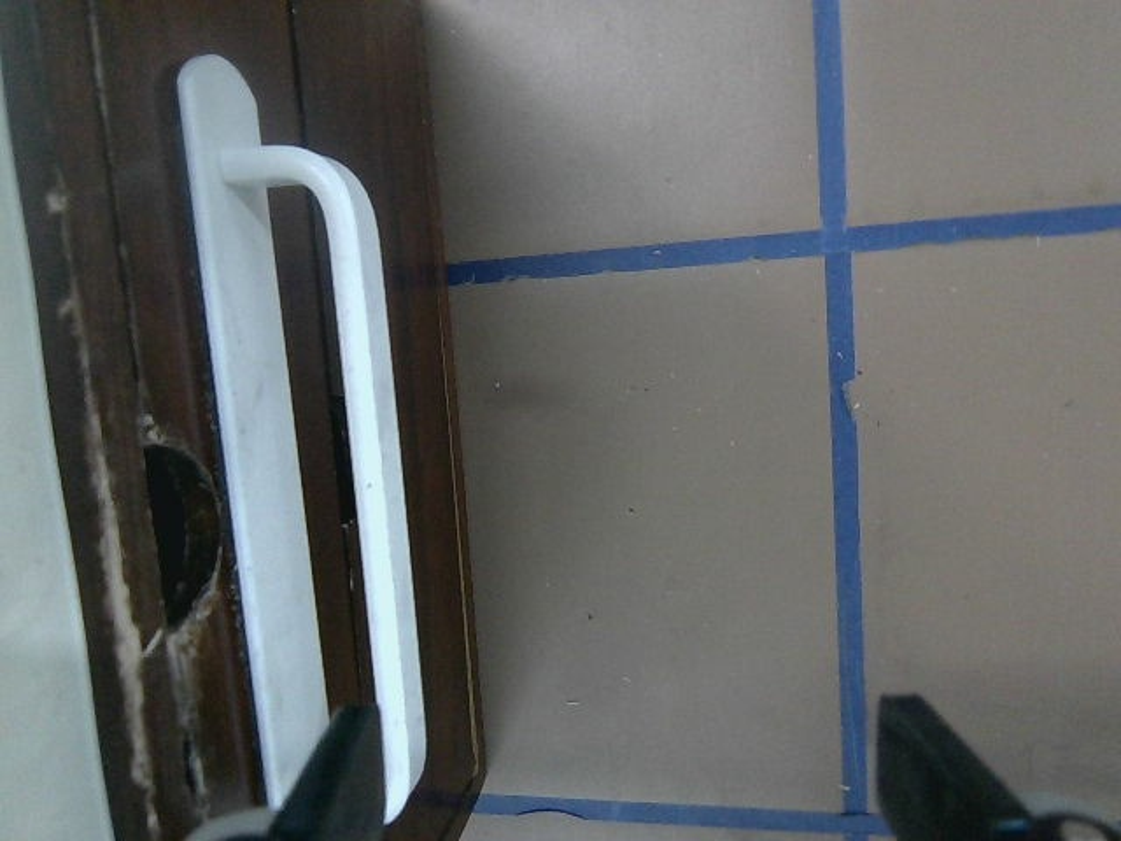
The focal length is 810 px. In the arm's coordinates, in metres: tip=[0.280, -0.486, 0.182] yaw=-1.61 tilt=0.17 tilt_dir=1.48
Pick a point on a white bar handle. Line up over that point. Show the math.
White bar handle: pixel (232, 170)
Going straight down, the gripper lands at: (671, 518)
Gap right in the picture: about -0.087 m
Gap up in the picture: about 0.114 m
Picture right, in the arm's axes = (cos(yaw), sin(yaw)) = (cos(-1.61), sin(-1.61)) = (-0.039, -0.999)
Picture up, in the arm's axes = (-sin(yaw), cos(yaw)) = (0.999, -0.039)
Move = gap right * picture right + gap up * picture up = -0.087 * (-0.039, -0.999) + 0.114 * (0.999, -0.039) = (0.117, 0.082) m
New position = tip + move = (0.280, -0.486) + (0.117, 0.082) = (0.397, -0.404) m
Distance to move = sqrt(0.117^2 + 0.082^2) = 0.143 m
Lined up already (within 0.02 m)? 0.143 >= 0.02, so no
